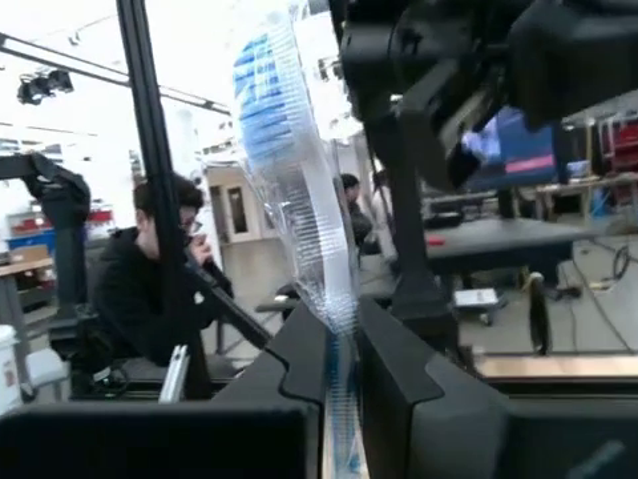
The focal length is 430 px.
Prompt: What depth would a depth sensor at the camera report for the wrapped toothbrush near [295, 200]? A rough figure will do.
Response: I'd estimate 0.1 m.

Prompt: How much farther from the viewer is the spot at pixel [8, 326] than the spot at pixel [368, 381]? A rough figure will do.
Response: 2.5 m behind.

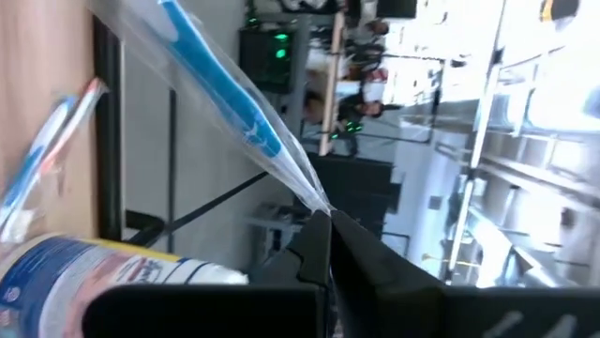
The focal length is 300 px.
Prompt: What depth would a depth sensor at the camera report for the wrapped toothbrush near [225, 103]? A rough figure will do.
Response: I'd estimate 0.1 m.

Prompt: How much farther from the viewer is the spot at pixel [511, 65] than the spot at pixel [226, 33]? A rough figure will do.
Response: 1.1 m behind.

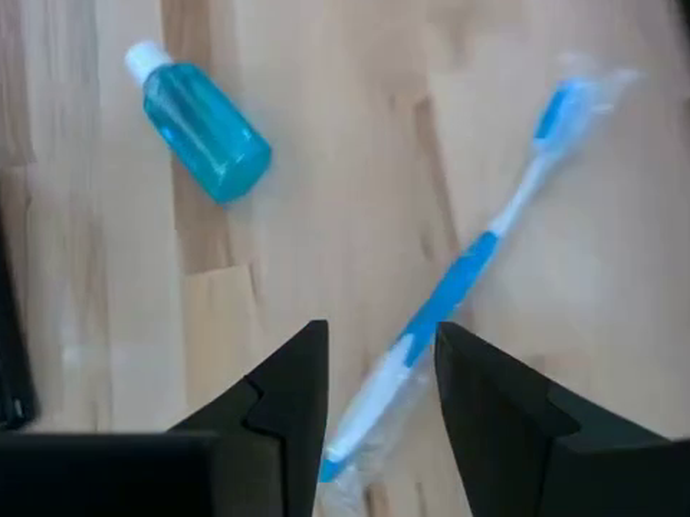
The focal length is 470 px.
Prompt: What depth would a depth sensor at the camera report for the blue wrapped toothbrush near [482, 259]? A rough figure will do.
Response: I'd estimate 0.2 m.

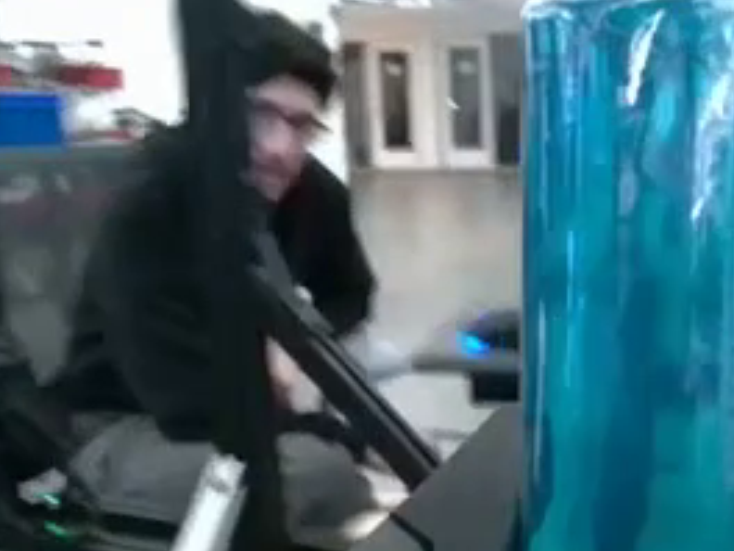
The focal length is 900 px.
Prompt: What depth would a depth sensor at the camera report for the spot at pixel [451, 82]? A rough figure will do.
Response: I'd estimate 4.6 m.

